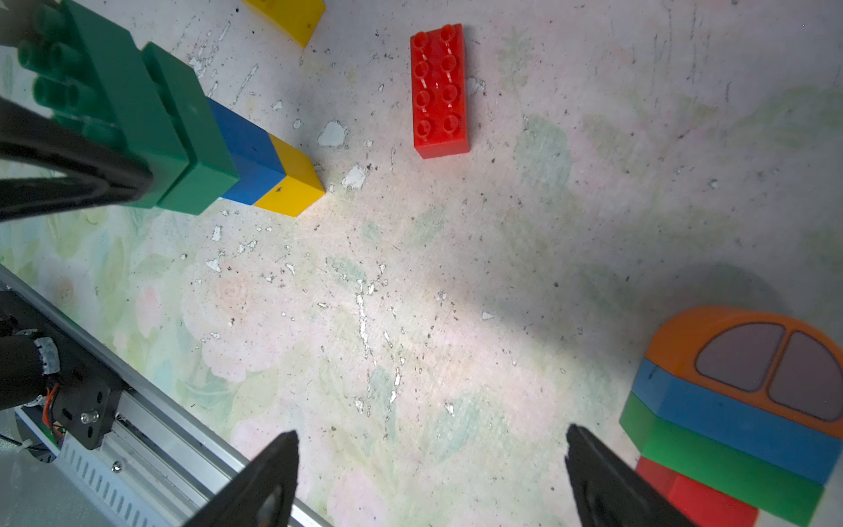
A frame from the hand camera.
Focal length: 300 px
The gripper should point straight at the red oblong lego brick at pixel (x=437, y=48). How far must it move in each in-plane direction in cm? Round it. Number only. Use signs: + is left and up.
[-1, 12]
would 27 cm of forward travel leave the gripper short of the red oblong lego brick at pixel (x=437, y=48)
No.
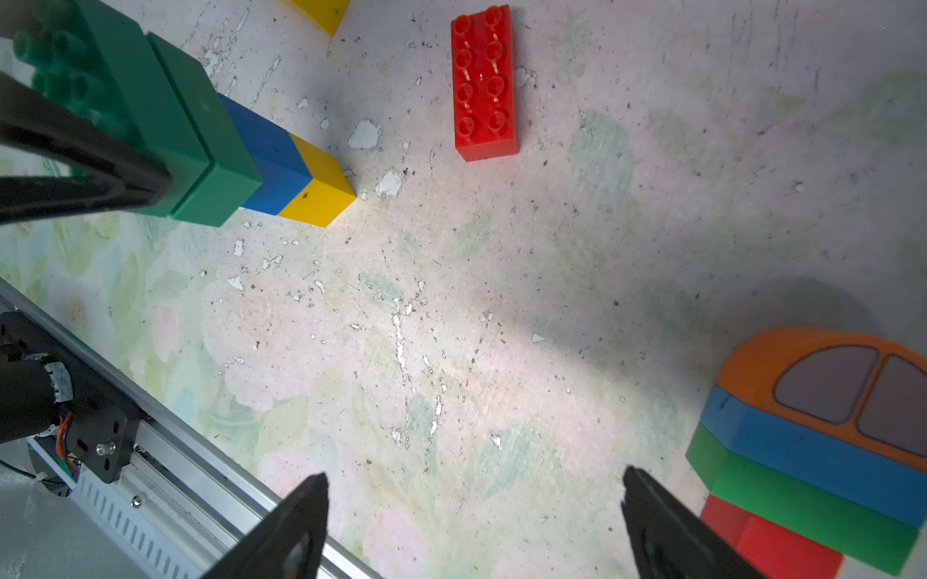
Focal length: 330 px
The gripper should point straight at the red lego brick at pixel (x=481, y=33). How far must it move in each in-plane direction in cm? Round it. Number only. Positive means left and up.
[-1, 13]
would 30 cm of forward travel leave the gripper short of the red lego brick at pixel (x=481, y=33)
No.
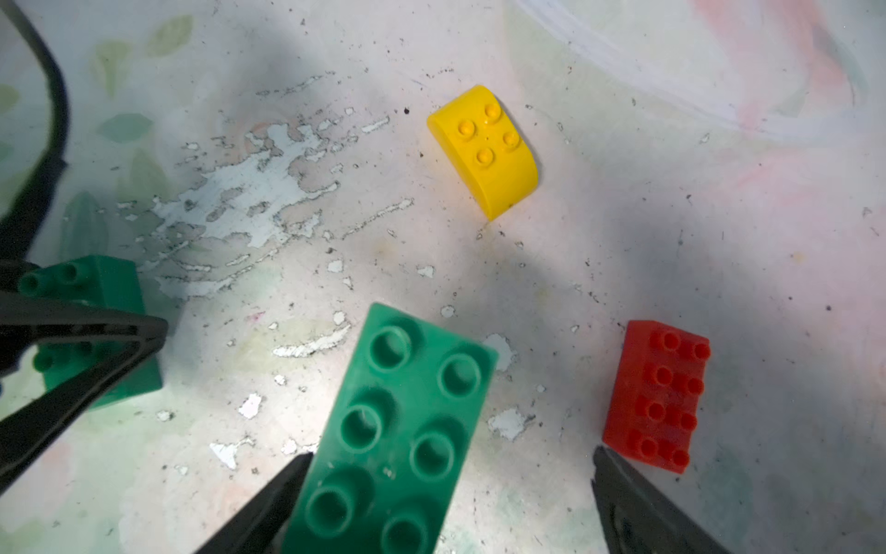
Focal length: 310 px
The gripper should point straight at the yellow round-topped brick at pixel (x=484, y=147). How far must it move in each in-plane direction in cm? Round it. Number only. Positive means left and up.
[-2, 8]
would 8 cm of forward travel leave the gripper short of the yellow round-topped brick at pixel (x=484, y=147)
Yes.
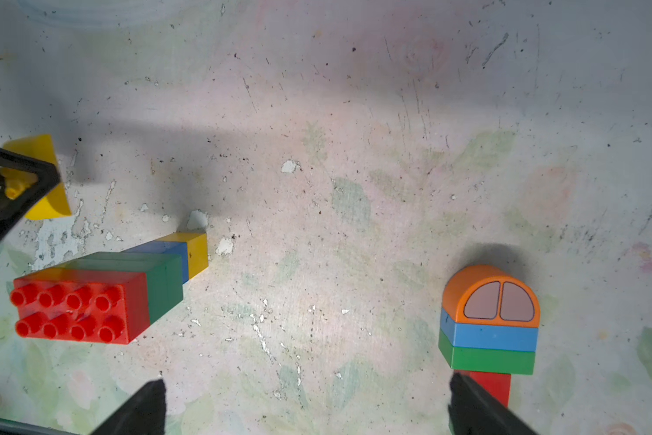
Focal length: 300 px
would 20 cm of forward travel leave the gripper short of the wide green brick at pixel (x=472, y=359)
No.
